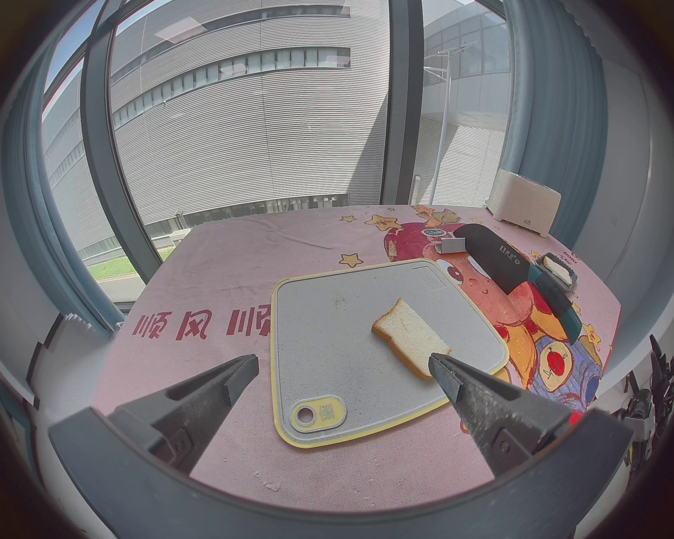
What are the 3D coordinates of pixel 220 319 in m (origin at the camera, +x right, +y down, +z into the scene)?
(-0.145, 0.061, 0.203)

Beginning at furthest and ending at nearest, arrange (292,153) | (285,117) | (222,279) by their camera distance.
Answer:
1. (292,153)
2. (285,117)
3. (222,279)

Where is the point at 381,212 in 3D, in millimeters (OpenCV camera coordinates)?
(113, -148, 456)

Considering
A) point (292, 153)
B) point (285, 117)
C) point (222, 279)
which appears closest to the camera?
point (222, 279)

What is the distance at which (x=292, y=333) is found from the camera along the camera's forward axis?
187mm

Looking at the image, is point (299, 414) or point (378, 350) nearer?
point (299, 414)

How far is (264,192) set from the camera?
30.03 inches

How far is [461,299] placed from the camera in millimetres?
221

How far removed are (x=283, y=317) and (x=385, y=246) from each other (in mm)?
216

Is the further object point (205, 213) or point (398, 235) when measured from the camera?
point (205, 213)

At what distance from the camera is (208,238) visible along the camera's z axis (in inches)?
14.43

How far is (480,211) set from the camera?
523mm

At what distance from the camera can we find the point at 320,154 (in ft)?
2.272

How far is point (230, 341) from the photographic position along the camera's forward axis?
0.180 meters

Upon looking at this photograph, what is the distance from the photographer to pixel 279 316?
205 mm

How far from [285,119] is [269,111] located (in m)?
0.072

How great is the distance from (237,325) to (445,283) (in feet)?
0.941

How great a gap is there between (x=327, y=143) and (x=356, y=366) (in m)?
0.796

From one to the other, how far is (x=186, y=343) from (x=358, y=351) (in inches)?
7.92

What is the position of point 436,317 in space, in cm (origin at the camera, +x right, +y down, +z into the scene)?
(11.9, 5.7, 20.1)

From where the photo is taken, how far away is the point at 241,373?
8.0 cm

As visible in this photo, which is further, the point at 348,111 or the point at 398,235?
the point at 348,111

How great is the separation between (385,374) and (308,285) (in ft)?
0.480
